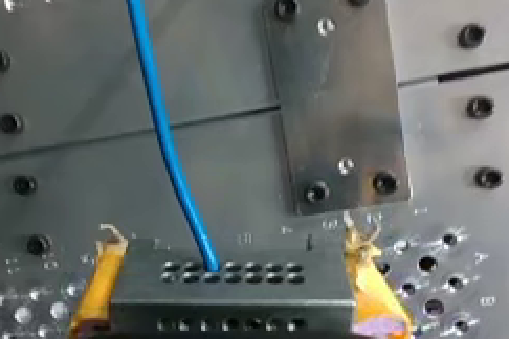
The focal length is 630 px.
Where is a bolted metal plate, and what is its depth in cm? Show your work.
Position in the image: (325, 13)
Edge pixels: (281, 101), (395, 84)
Span in the image = √((395 - 281)² + (101 - 84)²) = 115 px
Real span ≈ 4.9 cm
Distance = focal length × real span / span in the image = 630 × 4.9 / 115 = 26.8 cm
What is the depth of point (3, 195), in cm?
31.5
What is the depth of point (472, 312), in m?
0.280
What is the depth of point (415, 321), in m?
0.286
